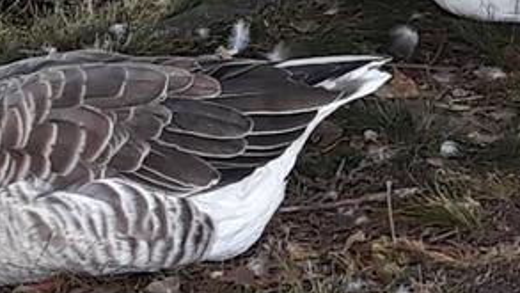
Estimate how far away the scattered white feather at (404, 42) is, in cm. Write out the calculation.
Endpoints: (404, 24), (404, 59)
Actual size ≈ 12.1 cm
Size in the image = 59 - 24 = 35 px
Focal length ≈ 1350 px
Depth = focal length * actual size / size in the image = 1350 * 12.1 / 35 = 466.7 cm
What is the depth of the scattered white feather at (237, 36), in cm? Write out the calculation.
Endpoints: (243, 18), (235, 54)
Actual size ≈ 12.9 cm
Size in the image = sqrt((243 - 235)^2 + (54 - 18)^2) = 37 px
Depth = focal length * actual size / size in the image = 1350 * 12.9 / 37 = 470.7 cm
